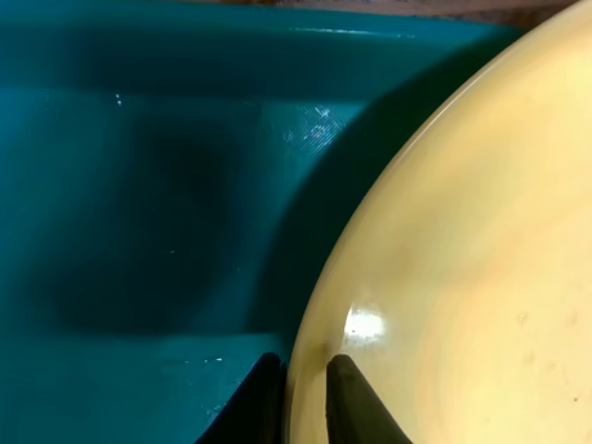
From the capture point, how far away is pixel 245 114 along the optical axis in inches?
3.87

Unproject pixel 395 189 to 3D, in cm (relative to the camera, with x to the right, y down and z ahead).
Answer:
(2.2, -0.7, 9.1)

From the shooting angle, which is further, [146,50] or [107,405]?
[107,405]

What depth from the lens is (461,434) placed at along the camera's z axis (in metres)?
0.104

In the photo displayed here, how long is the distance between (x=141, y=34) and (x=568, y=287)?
0.370 ft

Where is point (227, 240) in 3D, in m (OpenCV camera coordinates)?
(-0.017, 0.005, 0.104)

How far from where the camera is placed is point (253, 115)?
9.9 centimetres

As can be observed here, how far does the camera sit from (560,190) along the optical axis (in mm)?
96

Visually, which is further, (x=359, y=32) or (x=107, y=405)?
(x=107, y=405)

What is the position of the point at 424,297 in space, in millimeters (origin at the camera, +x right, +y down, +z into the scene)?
(29, 17, 95)

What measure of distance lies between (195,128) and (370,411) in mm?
70

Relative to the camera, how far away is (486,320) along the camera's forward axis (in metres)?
0.099

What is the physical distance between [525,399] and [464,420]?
0.017 m

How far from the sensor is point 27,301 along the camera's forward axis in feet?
0.331

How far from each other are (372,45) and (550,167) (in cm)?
4.9

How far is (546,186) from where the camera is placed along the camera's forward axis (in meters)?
0.095

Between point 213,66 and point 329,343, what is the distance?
0.214 feet

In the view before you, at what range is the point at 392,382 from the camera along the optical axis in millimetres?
97

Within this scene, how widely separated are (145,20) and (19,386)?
93 mm

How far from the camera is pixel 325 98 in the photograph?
0.325 feet
